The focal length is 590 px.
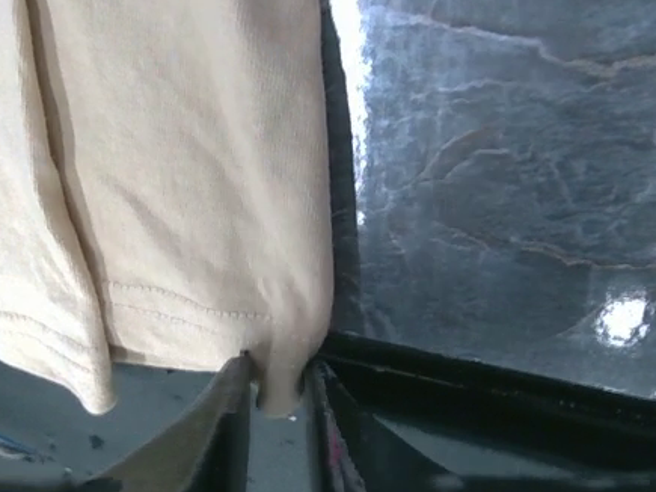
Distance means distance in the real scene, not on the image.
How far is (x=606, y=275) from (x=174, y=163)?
0.095 metres

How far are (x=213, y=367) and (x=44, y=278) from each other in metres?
0.056

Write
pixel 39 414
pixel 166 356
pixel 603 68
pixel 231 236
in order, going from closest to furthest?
1. pixel 603 68
2. pixel 231 236
3. pixel 166 356
4. pixel 39 414

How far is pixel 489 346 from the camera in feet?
0.434

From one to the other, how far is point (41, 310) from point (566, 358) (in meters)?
0.140

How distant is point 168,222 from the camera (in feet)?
0.464

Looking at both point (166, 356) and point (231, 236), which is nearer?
point (231, 236)

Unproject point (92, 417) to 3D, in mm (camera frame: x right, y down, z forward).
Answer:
(-82, 60, 197)

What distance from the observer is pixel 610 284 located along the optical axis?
0.386 ft

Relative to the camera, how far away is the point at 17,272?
0.539 feet

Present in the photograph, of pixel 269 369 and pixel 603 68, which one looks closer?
pixel 603 68

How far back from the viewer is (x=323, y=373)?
0.128m

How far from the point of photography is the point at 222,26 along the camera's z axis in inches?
4.53

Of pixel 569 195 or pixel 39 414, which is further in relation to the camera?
pixel 39 414

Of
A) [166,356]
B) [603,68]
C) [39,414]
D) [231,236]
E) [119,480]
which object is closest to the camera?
[119,480]

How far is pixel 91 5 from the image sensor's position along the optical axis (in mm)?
130

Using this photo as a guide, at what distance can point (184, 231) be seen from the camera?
14.0 cm

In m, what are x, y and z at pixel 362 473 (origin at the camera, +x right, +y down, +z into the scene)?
(0.005, 0.030, 0.077)

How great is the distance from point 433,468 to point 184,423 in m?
0.042

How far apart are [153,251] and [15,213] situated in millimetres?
44

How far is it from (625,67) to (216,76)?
75 mm

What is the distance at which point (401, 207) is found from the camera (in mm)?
127

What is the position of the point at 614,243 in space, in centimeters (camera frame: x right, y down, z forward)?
(5.4, 0.0, 11.4)
